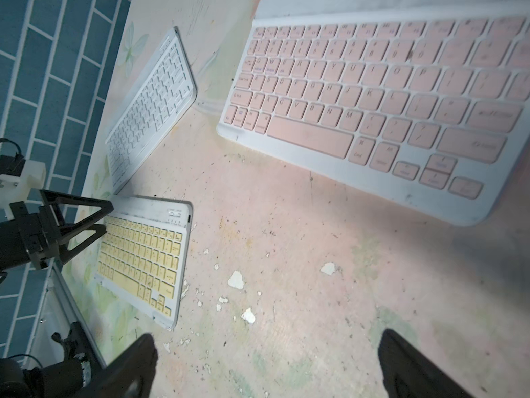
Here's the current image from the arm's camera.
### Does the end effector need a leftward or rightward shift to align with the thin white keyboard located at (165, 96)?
left

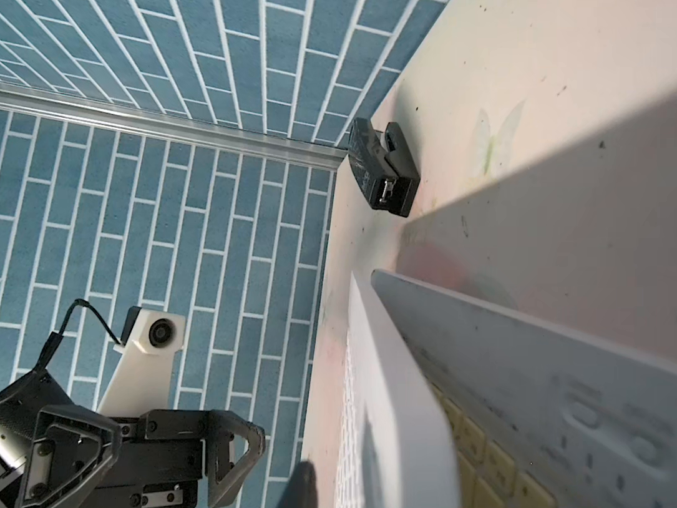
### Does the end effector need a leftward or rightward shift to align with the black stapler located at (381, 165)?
right

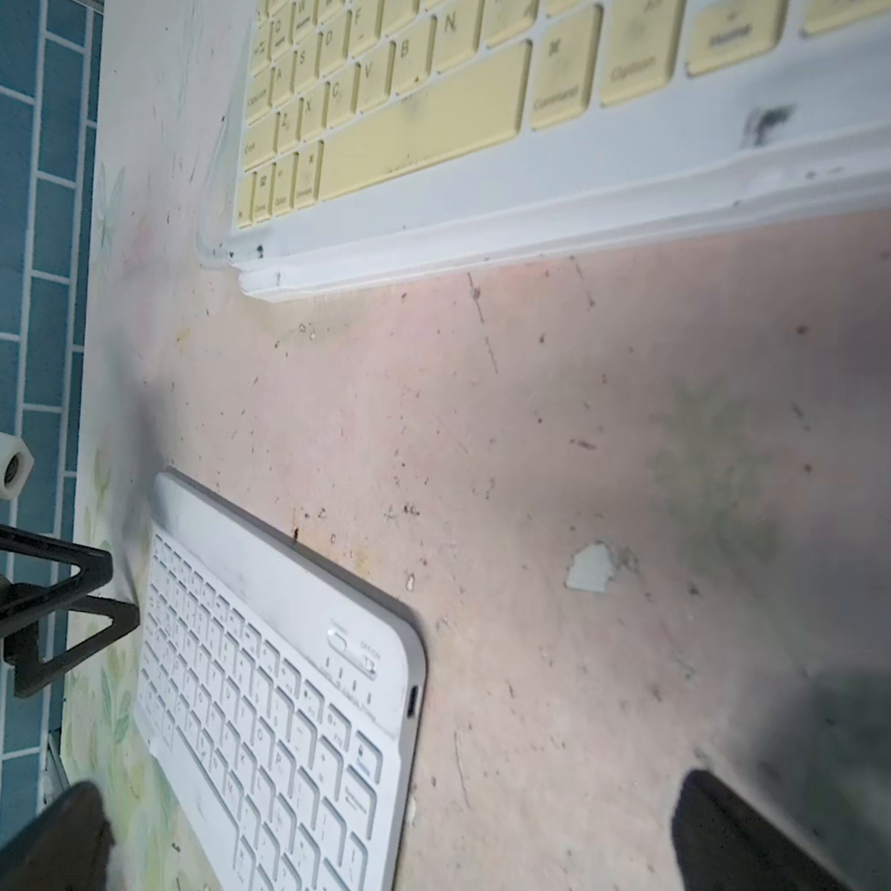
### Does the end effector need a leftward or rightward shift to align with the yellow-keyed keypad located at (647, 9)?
right

